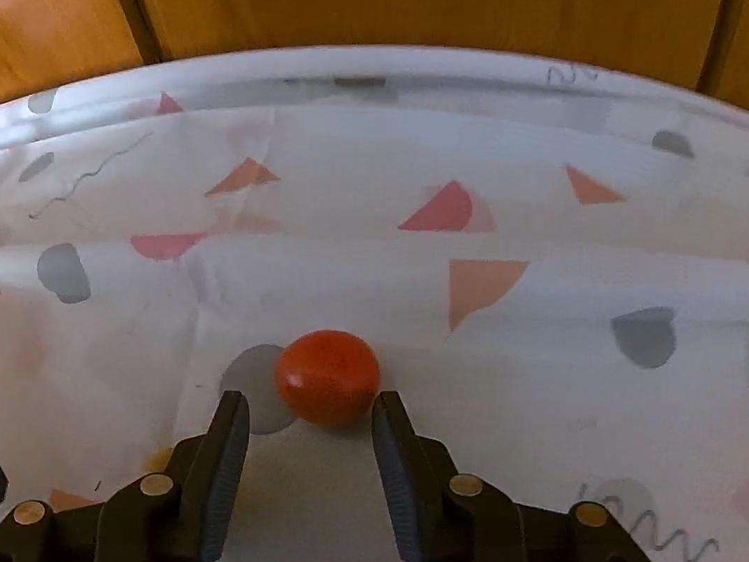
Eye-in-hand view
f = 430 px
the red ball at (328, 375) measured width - 3.0 cm
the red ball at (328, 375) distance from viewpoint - 11.8 cm
